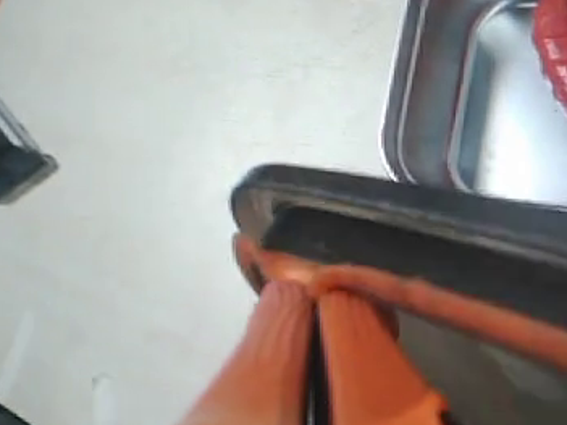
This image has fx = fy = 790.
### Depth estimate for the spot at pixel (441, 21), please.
I'd estimate 43.8 cm.

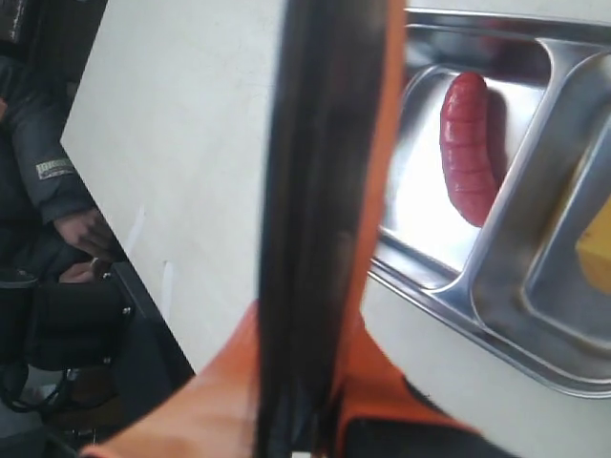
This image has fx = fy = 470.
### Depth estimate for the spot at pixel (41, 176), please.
I'd estimate 87.5 cm.

